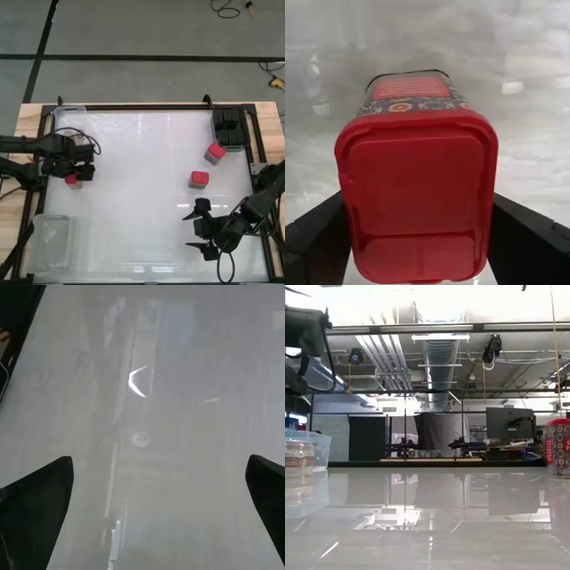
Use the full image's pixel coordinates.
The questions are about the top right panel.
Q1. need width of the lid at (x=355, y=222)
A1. 5 centimeters

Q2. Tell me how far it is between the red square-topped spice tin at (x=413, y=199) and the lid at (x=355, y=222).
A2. 2 centimeters

